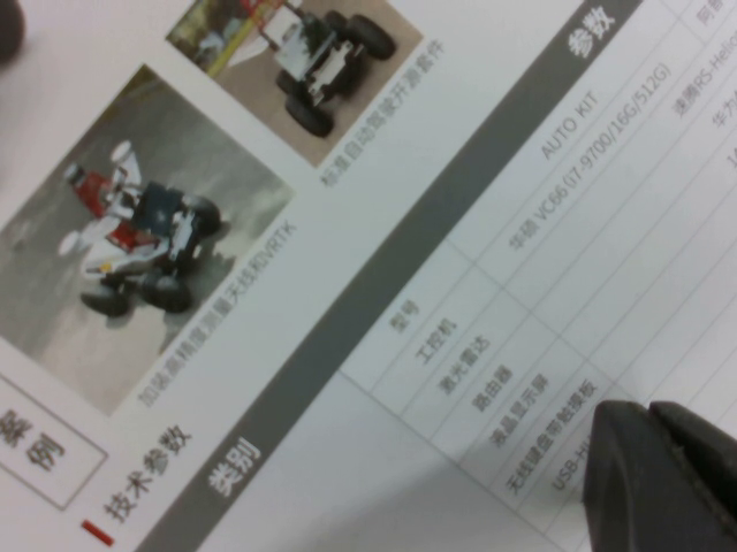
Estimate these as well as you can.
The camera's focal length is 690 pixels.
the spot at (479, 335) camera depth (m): 0.11
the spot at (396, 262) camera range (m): 0.11
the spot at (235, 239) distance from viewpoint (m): 0.10
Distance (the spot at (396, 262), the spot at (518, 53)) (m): 0.04
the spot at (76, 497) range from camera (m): 0.10
